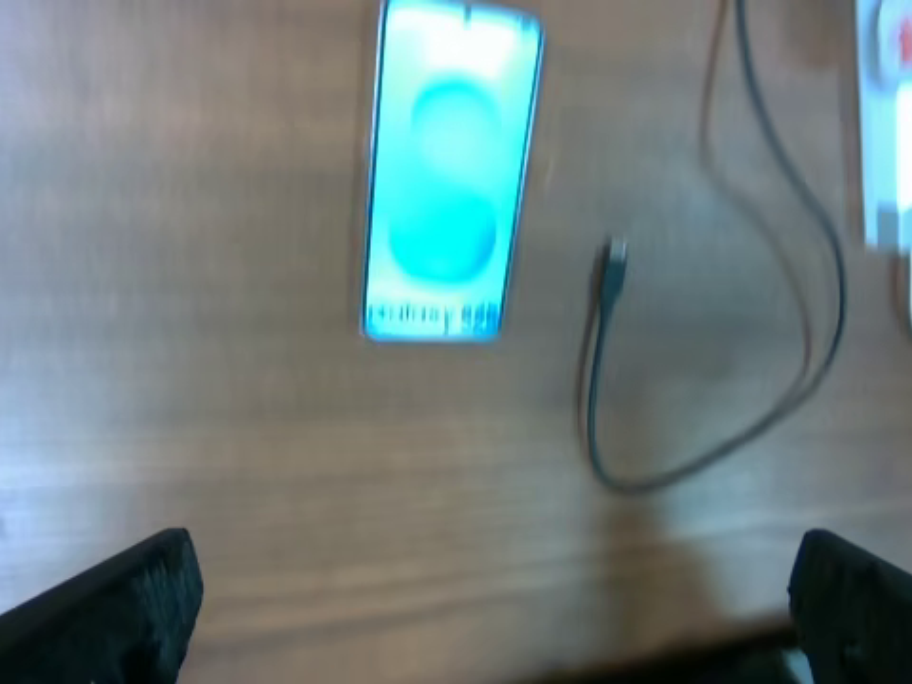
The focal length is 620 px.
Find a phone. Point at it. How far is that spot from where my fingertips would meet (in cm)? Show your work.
Where the fingertips would meet: at (496, 562), depth ≈ 9.5 cm
Phone: at (460, 50), depth ≈ 25.6 cm
Ahead = object depth − fingertip depth = 25.6 − 9.5 = 16.1 cm
Right of the fingertips ≈ -1.7 cm
Down from the fingertips ≈ -15.6 cm
Straight-line distance = √(ahead² + right² + down²) = √(16.1² + (-1.7)² + (-15.6)²) = 22.5 cm
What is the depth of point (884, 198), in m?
0.355
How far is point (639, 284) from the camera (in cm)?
33.9
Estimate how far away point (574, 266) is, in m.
0.321
